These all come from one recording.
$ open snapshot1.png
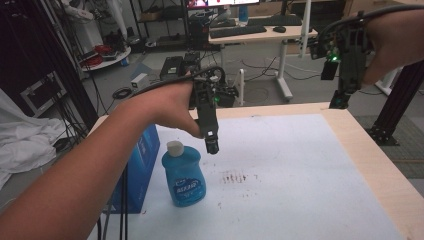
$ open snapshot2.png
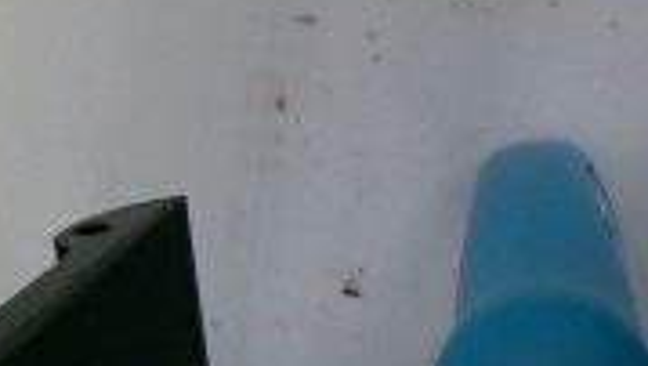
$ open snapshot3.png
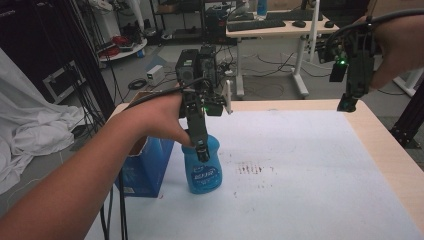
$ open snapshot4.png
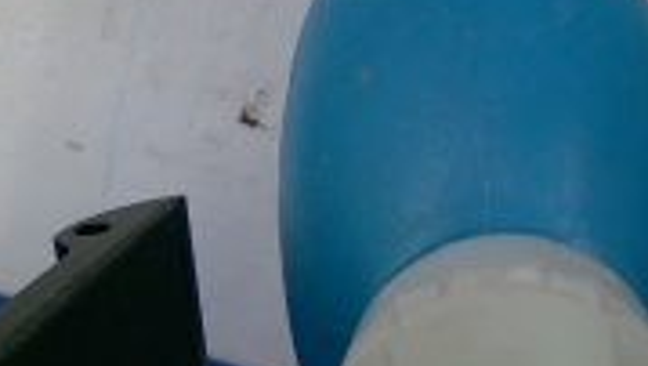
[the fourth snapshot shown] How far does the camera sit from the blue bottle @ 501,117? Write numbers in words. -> Eight centimetres
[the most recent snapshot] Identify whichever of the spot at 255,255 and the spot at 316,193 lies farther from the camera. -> The spot at 255,255
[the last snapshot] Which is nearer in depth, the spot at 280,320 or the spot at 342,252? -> The spot at 342,252
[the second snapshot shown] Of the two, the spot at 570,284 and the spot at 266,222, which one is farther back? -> The spot at 266,222
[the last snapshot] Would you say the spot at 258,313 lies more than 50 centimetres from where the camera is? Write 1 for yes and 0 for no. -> 0
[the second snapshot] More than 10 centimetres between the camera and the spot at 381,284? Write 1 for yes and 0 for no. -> 1
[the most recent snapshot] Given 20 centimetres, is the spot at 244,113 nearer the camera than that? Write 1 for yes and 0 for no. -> 0
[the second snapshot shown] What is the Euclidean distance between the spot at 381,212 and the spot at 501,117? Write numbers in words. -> Six centimetres
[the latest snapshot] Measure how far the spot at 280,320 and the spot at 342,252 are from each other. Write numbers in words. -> Twenty centimetres
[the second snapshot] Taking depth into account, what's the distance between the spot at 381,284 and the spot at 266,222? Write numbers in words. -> Five centimetres
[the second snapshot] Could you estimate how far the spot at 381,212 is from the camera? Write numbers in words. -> Thirty centimetres
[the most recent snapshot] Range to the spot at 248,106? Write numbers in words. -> Twenty-six centimetres
